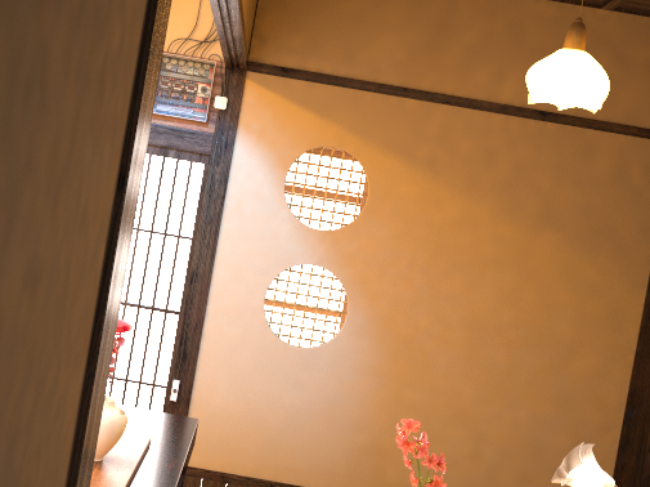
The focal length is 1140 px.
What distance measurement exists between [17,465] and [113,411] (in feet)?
5.91

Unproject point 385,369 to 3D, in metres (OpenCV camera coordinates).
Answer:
(0.30, 0.63, 5.74)

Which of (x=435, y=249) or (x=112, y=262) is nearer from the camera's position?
(x=112, y=262)

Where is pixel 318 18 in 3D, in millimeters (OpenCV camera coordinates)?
(-35, -1117, 5696)

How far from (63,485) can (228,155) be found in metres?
4.07

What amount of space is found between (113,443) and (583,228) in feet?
11.0

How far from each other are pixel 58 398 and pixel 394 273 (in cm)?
430

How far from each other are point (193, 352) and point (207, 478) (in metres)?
0.64

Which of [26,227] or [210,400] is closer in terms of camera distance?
[26,227]

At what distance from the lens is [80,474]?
1753mm

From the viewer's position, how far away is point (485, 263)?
18.9 feet

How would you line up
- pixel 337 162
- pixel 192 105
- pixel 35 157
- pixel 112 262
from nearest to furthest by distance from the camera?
pixel 35 157 < pixel 112 262 < pixel 192 105 < pixel 337 162

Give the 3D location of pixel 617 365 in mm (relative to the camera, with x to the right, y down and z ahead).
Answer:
(1447, 606, 5804)

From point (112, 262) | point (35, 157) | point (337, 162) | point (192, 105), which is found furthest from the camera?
point (337, 162)

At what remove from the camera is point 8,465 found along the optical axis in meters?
1.22

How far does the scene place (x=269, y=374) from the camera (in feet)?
18.7

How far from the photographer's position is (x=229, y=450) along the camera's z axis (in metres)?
5.71

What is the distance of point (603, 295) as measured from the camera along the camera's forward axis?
5.79 metres

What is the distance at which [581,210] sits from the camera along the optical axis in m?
5.78

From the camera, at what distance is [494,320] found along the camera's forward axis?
5.77 meters

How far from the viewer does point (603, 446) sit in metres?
5.81

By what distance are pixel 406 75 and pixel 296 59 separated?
55cm
